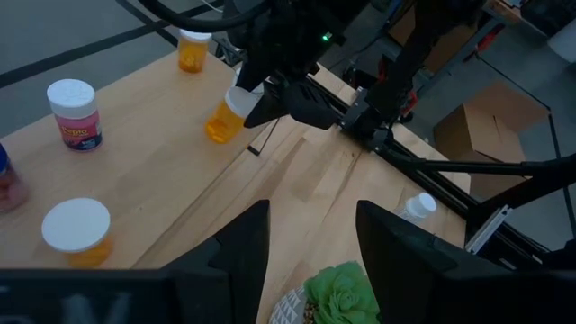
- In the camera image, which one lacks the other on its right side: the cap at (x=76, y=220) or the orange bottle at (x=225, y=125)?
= the orange bottle
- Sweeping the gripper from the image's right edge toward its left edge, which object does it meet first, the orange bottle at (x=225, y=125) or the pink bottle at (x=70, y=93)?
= the orange bottle
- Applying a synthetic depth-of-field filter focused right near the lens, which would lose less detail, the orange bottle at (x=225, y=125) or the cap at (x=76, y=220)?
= the cap
